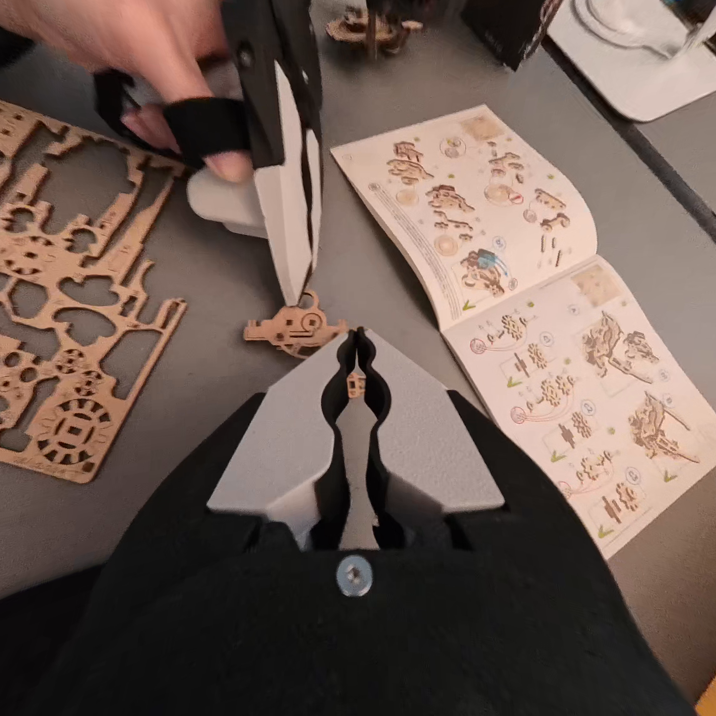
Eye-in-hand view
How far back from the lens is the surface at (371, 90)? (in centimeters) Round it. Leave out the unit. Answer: 24
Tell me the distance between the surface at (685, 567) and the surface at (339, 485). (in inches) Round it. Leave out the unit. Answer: 9
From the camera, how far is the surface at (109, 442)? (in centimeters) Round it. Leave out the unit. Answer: 15
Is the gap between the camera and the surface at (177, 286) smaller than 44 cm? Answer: Yes.
